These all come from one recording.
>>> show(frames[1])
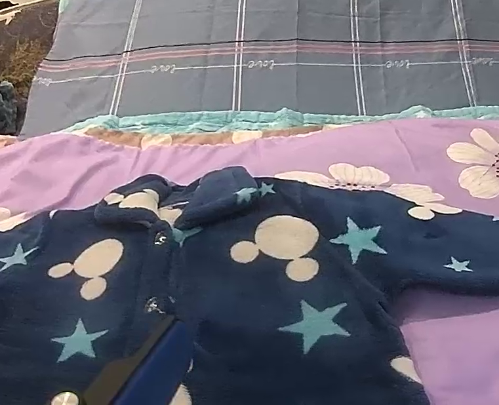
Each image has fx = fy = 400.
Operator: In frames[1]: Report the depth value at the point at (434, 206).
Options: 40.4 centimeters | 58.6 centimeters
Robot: 40.4 centimeters
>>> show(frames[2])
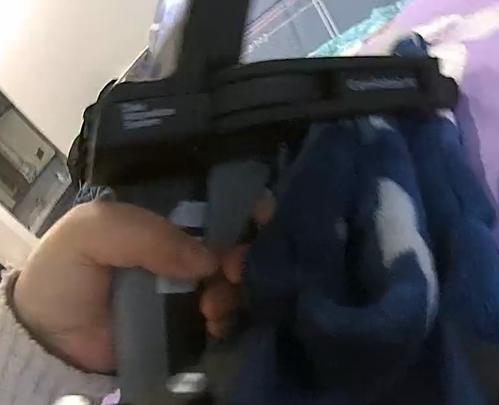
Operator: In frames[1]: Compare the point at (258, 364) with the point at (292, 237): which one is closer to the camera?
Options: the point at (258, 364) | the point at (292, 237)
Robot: the point at (258, 364)
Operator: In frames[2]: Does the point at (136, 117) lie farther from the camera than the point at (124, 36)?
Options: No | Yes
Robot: No
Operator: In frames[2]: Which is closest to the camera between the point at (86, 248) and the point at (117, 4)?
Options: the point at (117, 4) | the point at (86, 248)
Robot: the point at (86, 248)
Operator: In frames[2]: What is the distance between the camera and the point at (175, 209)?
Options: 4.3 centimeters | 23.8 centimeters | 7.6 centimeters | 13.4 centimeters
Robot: 13.4 centimeters
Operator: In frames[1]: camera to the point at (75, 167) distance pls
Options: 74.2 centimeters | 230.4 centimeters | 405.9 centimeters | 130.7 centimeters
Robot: 74.2 centimeters
